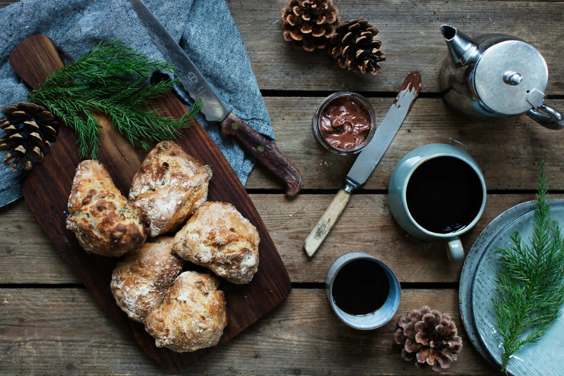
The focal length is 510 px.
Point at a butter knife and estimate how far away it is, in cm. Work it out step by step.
Location: (367, 159)
Endpoints: (307, 252), (420, 75)
Span in pixels = √((420 − 307)² + (252 − 75)²) = 210 px
Real span ≈ 25.0 cm
Depth = focal length × real span ÷ span in pixels = 510 × 25.0 ÷ 210 = 60.7 cm
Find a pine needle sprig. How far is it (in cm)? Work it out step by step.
Location: (112, 97)
Endpoints: (33, 90), (198, 109)
Span in pixels = √((198 − 33)² + (109 − 90)²) = 166 px
Real span ≈ 18.3 cm
Depth = focal length × real span ÷ span in pixels = 510 × 18.3 ÷ 166 = 56.2 cm
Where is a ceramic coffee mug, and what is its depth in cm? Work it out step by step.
Location: (446, 184)
Endpoints: (424, 145), (457, 260)
Span in pixels = √((457 − 424)² + (260 − 145)²) = 120 px
Real span ≈ 13.2 cm
Depth = focal length × real span ÷ span in pixels = 510 × 13.2 ÷ 120 = 56.1 cm
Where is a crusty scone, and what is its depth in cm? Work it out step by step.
Location: (102, 213)
Endpoints: (77, 168), (126, 251)
Span in pixels = √((126 − 77)² + (251 − 168)²) = 96 px
Real span ≈ 9.8 cm
Depth = focal length × real span ÷ span in pixels = 510 × 9.8 ÷ 96 = 52.1 cm
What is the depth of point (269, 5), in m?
0.608
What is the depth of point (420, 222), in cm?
56.8
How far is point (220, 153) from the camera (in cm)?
58.8
